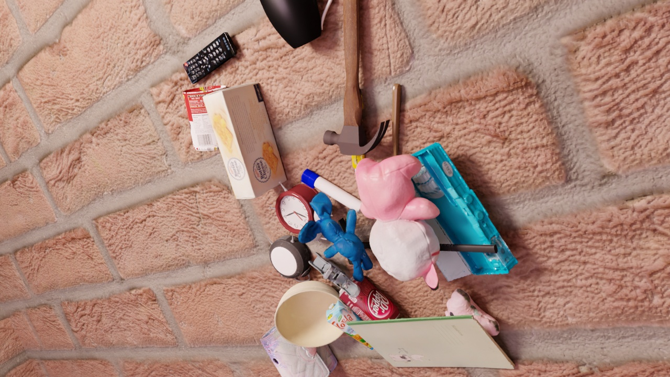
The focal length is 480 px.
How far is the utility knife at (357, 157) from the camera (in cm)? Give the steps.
Opposite edges: (359, 88), (359, 161)
True span across the line of sight ≈ 12.8 cm
Span in the image = 161 - 88 = 73 px
Distance = focal length × true span / span in the image = 480 × 12.8 / 73 = 84.2 cm
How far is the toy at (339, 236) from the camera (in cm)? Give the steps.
Opposite edges: (307, 222), (372, 267)
True span across the line of sight ≈ 14.3 cm
Span in the image = √((372 - 307)² + (267 - 222)²) = 79 px
Distance = focal length × true span / span in the image = 480 × 14.3 / 79 = 86.9 cm
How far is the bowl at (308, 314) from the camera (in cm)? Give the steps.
Opposite edges: (278, 332), (343, 332)
True span across the line of sight ≈ 13.5 cm
Span in the image = 343 - 278 = 65 px
Distance = focal length × true span / span in the image = 480 × 13.5 / 65 = 99.7 cm
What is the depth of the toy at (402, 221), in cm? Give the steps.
Opposite edges: (408, 154), (430, 288)
True span across the line of sight ≈ 21.4 cm
Span in the image = √((430 - 408)² + (288 - 154)²) = 136 px
Distance = focal length × true span / span in the image = 480 × 21.4 / 136 = 75.5 cm
